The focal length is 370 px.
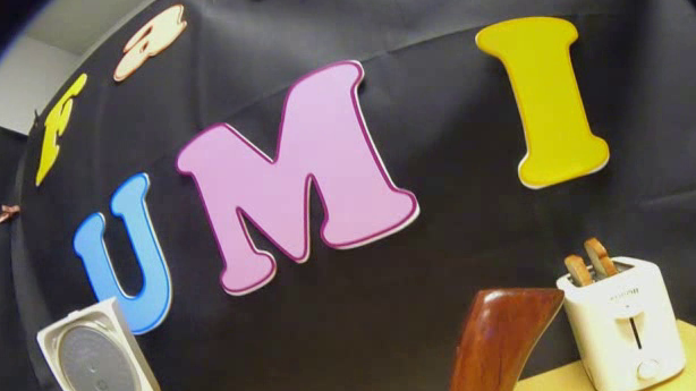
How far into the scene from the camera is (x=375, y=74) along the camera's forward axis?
1.782 feet

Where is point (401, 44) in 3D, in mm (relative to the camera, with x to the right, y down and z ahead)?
(64, -273, 535)

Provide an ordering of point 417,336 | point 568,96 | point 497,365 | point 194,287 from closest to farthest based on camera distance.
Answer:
1. point 497,365
2. point 568,96
3. point 417,336
4. point 194,287

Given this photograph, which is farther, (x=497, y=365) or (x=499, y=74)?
(x=499, y=74)

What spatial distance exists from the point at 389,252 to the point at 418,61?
333mm

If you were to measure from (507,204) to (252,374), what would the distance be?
57.2cm

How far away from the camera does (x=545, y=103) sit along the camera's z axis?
467mm

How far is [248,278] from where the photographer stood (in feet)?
1.939

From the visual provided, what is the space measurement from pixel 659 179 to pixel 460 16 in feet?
1.411

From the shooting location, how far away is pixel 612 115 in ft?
1.431

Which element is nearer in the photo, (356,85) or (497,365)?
(497,365)

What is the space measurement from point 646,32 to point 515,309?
0.635 meters

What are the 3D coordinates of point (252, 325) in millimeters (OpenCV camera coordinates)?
(-183, 244, 599)

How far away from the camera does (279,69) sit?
598 millimetres

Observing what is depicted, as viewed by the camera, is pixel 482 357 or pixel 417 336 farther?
pixel 417 336

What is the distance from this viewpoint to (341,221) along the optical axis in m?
0.547

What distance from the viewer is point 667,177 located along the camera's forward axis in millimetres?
398

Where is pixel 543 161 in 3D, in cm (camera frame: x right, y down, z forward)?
(27.6, -6.6, 47.4)

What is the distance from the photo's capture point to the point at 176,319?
24.81 inches

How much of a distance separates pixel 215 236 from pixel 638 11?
83.8 cm

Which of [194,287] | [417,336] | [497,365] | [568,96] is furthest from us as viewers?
[194,287]

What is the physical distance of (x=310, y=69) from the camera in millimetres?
579

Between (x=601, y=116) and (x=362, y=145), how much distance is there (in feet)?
1.189
